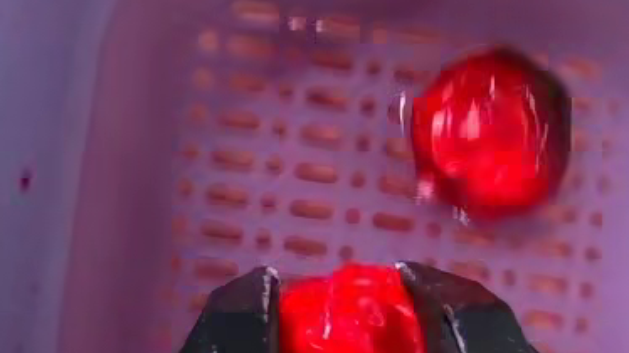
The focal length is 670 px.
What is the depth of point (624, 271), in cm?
14.3
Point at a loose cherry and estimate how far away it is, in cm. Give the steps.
Position in the image: (488, 131)
Endpoints: (467, 55), (519, 214)
Size in pixels = √((519 - 467)² + (214 - 55)²) = 167 px
True size ≈ 3.5 cm
Distance = focal length · true size / size in pixels = 670 · 3.5 / 167 = 14.0 cm
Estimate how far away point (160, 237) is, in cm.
14.2
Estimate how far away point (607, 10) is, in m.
0.131
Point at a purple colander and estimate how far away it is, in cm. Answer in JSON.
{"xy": [63, 335], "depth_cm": 13.6}
